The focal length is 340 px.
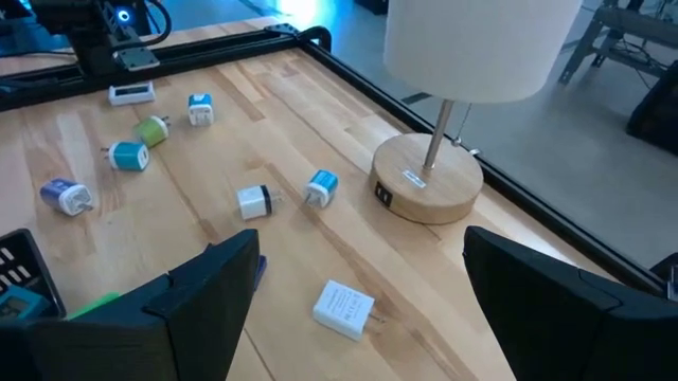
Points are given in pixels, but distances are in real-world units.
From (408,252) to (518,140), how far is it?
2.11 metres

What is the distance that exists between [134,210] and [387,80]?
226.0 centimetres

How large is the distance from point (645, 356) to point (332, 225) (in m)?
0.35

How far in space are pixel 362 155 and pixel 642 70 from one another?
3.04m

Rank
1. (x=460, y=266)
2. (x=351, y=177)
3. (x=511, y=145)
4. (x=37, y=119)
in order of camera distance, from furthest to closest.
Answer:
(x=511, y=145) > (x=37, y=119) > (x=351, y=177) > (x=460, y=266)

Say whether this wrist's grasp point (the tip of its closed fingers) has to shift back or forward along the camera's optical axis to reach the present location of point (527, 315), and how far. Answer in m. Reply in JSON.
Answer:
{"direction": "back", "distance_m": 0.030}

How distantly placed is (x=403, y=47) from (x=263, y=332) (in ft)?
0.91

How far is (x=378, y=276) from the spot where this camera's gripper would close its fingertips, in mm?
262

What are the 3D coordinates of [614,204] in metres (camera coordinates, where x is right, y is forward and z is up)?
(1.468, 1.807, -0.086)

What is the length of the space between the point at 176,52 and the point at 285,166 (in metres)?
0.36

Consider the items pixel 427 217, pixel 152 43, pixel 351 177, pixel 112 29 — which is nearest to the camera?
pixel 427 217

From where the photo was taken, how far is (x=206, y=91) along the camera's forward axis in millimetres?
584

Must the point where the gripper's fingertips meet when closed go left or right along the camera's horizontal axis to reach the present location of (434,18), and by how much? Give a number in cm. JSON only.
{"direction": "right", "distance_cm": 6.3}

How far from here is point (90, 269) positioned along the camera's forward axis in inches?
13.25

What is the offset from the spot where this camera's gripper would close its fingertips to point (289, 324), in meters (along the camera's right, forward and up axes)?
(-0.054, 0.207, -0.106)

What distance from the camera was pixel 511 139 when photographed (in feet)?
7.12

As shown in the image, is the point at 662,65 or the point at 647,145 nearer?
the point at 647,145

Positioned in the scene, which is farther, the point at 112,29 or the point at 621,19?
the point at 621,19

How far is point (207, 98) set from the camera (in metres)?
0.51

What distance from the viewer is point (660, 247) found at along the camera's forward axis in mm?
1623

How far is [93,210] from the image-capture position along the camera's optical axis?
0.39 m

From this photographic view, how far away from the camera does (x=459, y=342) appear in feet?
1.04

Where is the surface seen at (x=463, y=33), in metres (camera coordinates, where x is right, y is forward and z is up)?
(0.094, 0.256, 0.116)

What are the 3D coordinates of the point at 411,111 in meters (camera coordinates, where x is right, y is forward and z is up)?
(0.121, 0.560, 0.125)

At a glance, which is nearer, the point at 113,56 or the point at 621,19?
the point at 113,56

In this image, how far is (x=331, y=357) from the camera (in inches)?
11.75

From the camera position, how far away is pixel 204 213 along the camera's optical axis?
1.305 feet
